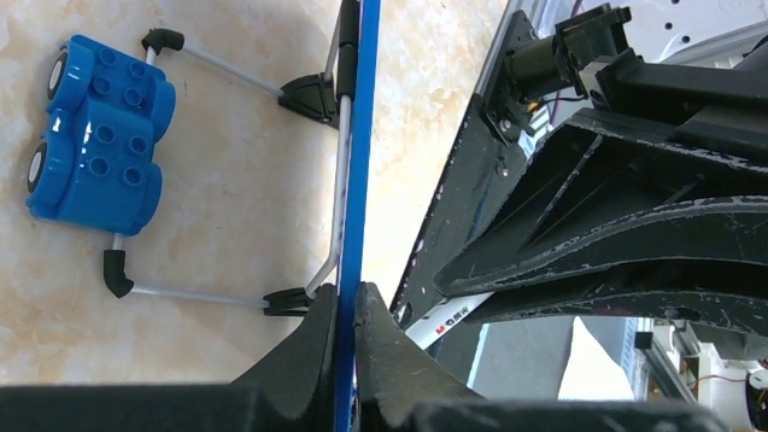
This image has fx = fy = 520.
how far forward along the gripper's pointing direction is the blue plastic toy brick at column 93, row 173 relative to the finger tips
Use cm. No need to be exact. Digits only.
9
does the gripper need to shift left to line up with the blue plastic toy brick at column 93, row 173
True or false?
true
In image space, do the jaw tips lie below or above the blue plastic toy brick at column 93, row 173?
below
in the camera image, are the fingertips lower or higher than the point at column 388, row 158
lower
